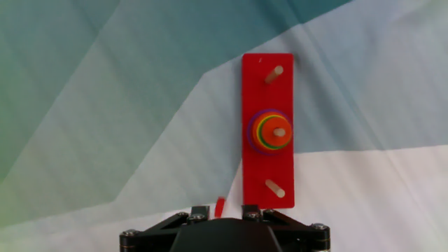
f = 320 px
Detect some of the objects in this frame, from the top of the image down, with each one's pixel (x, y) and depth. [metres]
red wooden peg board: [257, 96]; 0.359 m
colorful stacking ring: [269, 131]; 0.323 m
small red plastic piece: [220, 202]; 0.362 m

